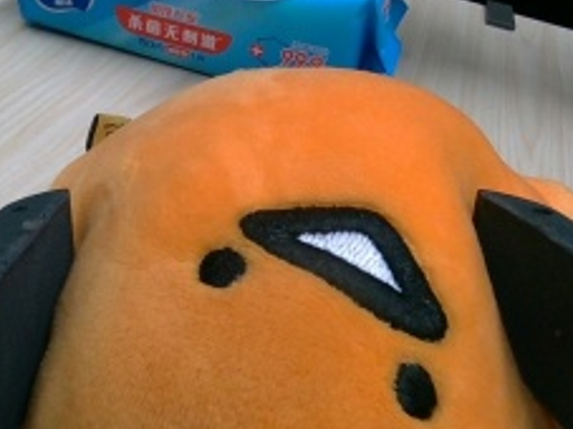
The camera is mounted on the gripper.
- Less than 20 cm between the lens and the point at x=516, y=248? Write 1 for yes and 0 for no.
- 1
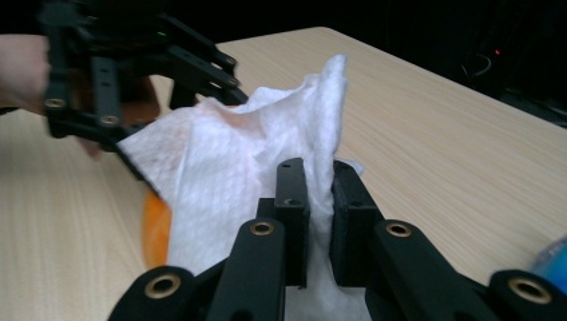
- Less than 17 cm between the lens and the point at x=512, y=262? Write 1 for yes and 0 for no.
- 0
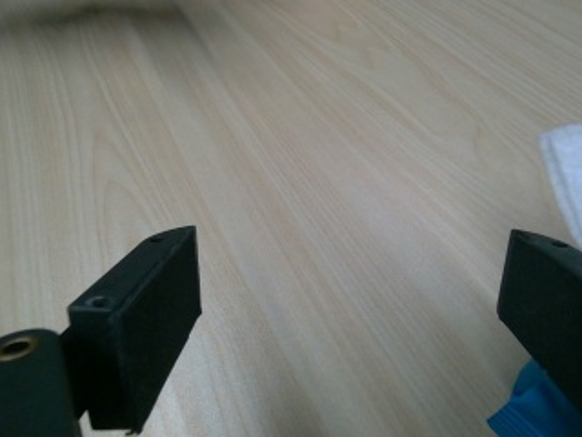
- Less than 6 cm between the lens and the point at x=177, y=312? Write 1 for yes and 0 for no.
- 0
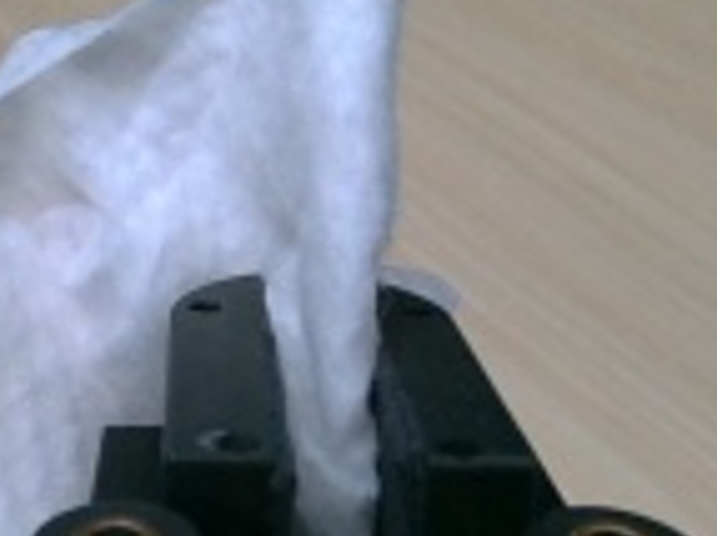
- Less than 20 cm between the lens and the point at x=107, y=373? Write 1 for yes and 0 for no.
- 1
